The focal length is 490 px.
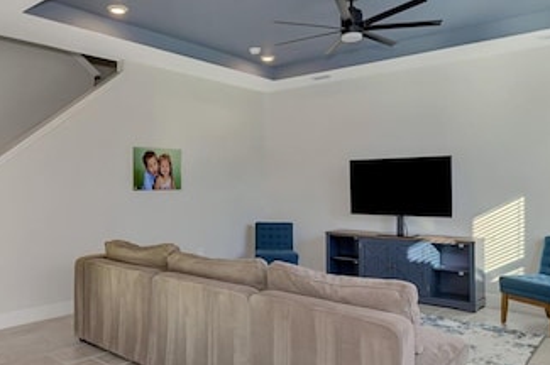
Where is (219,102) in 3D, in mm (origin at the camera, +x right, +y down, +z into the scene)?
(-808, -1116, 6788)

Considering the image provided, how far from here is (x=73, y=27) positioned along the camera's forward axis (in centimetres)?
430

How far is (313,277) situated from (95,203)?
10.7 feet

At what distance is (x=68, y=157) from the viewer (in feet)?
16.2

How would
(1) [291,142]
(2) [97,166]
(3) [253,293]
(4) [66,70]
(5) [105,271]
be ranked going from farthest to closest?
(1) [291,142] > (4) [66,70] > (2) [97,166] > (5) [105,271] > (3) [253,293]

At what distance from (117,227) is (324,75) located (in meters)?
3.32

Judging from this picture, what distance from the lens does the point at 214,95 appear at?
22.0 feet

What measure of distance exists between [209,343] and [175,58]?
356 cm

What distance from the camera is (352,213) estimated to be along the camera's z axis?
6.75 metres

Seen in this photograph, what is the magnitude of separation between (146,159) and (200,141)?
0.97m

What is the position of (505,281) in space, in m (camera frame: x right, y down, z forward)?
(2.14, 0.94, 5.05)

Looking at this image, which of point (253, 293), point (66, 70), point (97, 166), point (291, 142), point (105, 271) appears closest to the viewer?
point (253, 293)

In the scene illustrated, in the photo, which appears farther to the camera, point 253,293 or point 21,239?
point 21,239

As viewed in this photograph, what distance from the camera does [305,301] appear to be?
105 inches

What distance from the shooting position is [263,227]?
6991 millimetres

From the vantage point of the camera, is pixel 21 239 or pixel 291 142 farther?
pixel 291 142

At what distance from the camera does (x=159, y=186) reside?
592 cm

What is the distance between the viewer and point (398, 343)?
233cm

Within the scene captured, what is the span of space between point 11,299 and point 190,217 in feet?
8.10

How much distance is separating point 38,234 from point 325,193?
3879 millimetres

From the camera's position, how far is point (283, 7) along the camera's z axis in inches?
181

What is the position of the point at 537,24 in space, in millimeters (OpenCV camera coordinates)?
(2475, -1527, 5165)
